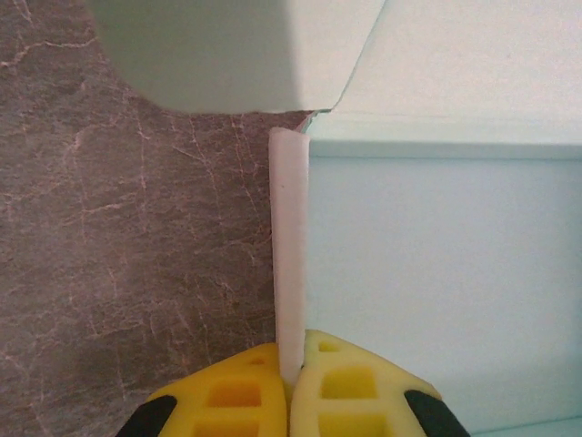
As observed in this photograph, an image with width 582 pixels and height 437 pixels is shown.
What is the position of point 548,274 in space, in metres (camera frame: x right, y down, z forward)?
(0.094, 0.020, 0.127)

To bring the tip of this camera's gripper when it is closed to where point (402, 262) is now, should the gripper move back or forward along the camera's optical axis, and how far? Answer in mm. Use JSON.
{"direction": "forward", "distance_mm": 22}

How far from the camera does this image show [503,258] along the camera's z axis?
4.85 inches

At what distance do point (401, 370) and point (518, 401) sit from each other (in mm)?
90

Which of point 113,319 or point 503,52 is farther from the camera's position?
point 503,52

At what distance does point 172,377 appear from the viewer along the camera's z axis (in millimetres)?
104

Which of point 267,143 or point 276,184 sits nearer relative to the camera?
point 276,184

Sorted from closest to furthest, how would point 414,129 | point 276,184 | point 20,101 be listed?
point 276,184 → point 20,101 → point 414,129

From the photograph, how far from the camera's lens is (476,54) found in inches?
4.75

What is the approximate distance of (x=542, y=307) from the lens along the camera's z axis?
12.7 cm

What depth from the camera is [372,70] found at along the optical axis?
4.48 inches

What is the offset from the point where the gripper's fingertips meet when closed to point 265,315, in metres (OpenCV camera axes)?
(-0.008, -0.005, 0.018)

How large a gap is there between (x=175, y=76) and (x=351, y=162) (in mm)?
59

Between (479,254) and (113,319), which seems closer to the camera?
(113,319)

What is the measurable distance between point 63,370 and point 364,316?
0.288 ft

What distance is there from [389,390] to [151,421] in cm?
4.1

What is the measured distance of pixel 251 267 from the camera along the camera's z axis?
0.364 ft

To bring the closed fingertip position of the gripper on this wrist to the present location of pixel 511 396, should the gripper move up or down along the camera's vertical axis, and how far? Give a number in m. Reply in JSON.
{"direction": "down", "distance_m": 0.029}

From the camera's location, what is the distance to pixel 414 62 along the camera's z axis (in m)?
0.12

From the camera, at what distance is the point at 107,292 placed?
9.9 centimetres

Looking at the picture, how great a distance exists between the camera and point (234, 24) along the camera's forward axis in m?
0.10

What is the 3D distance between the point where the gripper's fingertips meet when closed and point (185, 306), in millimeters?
34

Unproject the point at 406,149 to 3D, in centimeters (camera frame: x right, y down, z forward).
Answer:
(3.9, -2.2, 11.4)

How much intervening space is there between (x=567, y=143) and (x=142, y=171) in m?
0.14

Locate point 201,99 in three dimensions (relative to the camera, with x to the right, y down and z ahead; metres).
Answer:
(-0.025, -0.036, 0.106)

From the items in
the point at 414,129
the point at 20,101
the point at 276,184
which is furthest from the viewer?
the point at 414,129
